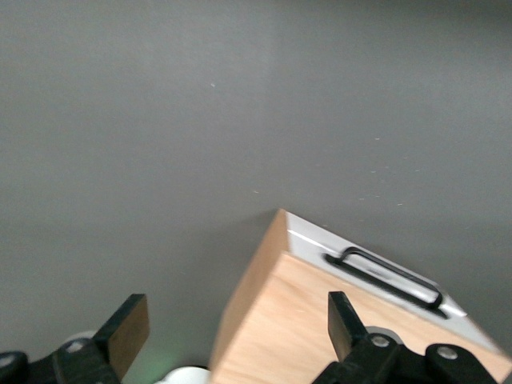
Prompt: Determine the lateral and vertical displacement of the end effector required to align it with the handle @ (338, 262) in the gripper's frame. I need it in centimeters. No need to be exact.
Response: 12cm right and 6cm down

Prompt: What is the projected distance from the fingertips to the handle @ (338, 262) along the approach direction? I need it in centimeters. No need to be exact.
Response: about 27cm

